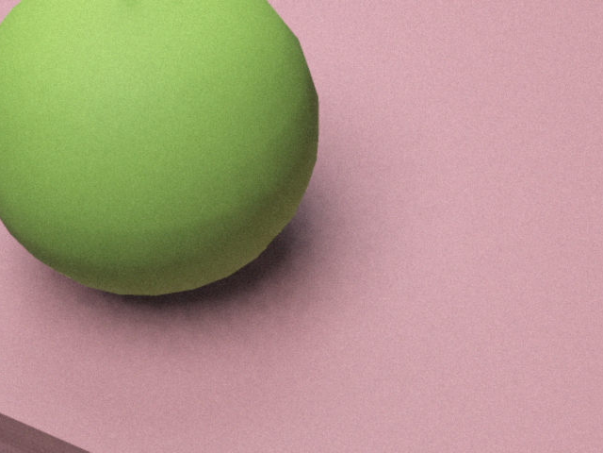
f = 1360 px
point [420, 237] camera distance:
33 cm
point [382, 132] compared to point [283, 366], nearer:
point [283, 366]
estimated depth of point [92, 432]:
29 cm
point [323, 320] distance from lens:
31 cm
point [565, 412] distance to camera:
29 cm
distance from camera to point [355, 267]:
32 cm
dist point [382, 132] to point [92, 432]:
12 cm
